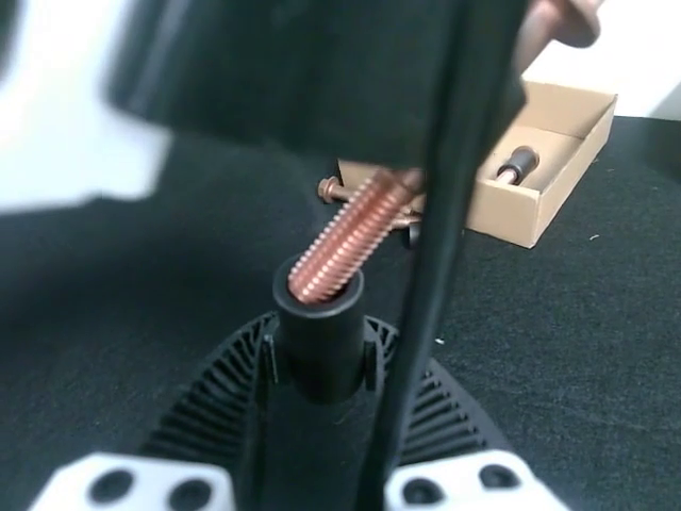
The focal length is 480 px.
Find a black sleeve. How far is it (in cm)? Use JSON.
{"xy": [317, 357], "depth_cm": 10.5}
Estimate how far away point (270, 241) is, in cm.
33.8
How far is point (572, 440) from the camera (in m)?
0.220
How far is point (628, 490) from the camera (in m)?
0.200
